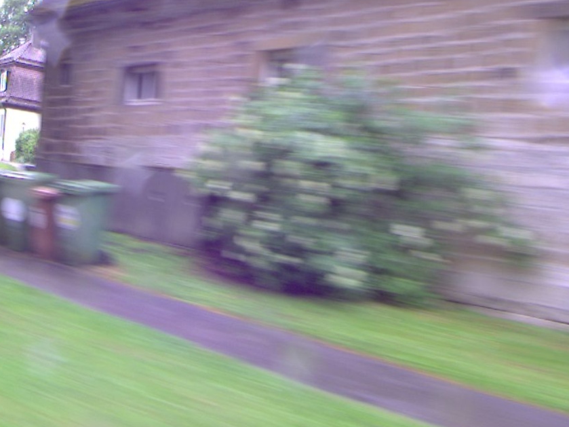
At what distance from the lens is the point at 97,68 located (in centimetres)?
1257

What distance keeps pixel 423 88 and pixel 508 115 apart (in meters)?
1.09

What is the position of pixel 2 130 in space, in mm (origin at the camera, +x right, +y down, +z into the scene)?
(-21153, -6012, 47766)

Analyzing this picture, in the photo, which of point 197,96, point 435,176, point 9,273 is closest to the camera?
point 9,273

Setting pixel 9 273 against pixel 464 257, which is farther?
pixel 464 257

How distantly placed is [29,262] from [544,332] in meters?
6.18

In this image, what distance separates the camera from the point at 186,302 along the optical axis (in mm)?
7165

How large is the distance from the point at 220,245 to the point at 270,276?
2.52m

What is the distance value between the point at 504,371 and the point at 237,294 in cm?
295

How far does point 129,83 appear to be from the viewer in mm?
12255

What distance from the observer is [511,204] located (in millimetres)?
7865

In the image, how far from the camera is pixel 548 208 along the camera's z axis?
7955 millimetres

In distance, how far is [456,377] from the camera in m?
5.62

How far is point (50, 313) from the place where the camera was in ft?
19.9

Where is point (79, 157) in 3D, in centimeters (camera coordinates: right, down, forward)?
(-406, -107, 1280)

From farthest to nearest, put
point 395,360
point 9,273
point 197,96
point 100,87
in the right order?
point 100,87 > point 197,96 > point 9,273 > point 395,360

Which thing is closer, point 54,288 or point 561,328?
point 54,288

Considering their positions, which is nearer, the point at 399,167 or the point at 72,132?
the point at 399,167

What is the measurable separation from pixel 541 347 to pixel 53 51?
35.4 feet

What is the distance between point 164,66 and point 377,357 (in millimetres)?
7254

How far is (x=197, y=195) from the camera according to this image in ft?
30.8

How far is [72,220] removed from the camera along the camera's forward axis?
8.15 metres

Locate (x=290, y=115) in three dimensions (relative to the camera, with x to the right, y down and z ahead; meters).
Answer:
(0.05, -1.06, 7.66)
